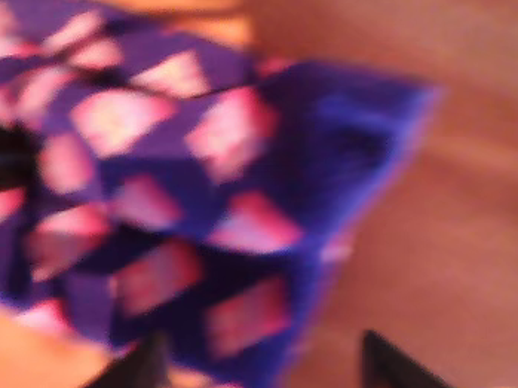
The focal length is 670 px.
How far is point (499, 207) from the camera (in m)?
0.170
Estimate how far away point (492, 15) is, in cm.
16.2
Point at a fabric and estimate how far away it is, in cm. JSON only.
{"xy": [135, 110], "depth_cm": 16.5}
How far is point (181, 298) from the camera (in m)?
0.181
